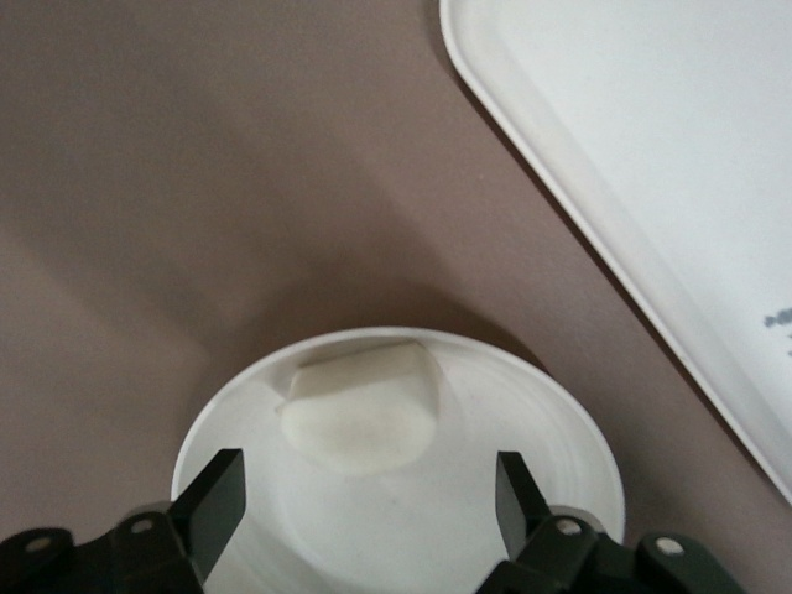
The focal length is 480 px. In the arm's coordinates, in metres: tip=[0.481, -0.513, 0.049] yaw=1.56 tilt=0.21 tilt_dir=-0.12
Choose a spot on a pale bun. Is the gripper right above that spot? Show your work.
Pale bun: at (361, 410)
Spot straight below the gripper: (377, 424)
Gap right in the image ≈ -0.006 m
Gap up in the image ≈ 0.006 m
Image right, in the arm's axes = (cos(yaw), sin(yaw)) = (cos(1.56), sin(1.56)) = (0.011, 1.000)
Image up, in the arm's axes = (-sin(yaw), cos(yaw)) = (-1.000, 0.011)
Move = gap right × image right + gap up × image up = -0.006 × (0.011, 1.000) + 0.006 × (-1.000, 0.011) = (-0.006, -0.006) m
New position = tip + move = (0.481, -0.513) + (-0.006, -0.006) = (0.475, -0.519) m
Distance to move = √((-0.006)² + (-0.006)²) = 0.008 m
Lined up (within 0.02 m)? 0.008 < 0.02, so yes
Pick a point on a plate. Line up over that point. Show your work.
Plate: at (410, 532)
Spot straight below the gripper: (377, 424)
Gap right in the image ≈ 0.013 m
Gap up in the image ≈ -0.072 m
Image right, in the arm's axes = (cos(yaw), sin(yaw)) = (cos(1.56), sin(1.56)) = (0.011, 1.000)
Image up, in the arm's axes = (-sin(yaw), cos(yaw)) = (-1.000, 0.011)
Move = gap right × image right + gap up × image up = 0.013 × (0.011, 1.000) + (-0.072) × (-1.000, 0.011) = (0.072, 0.012) m
New position = tip + move = (0.481, -0.513) + (0.072, 0.012) = (0.553, -0.501) m
Distance to move = √(0.072² + 0.012²) = 0.073 m
Lined up already (within 0.02 m)? 0.073 ≥ 0.02, so no
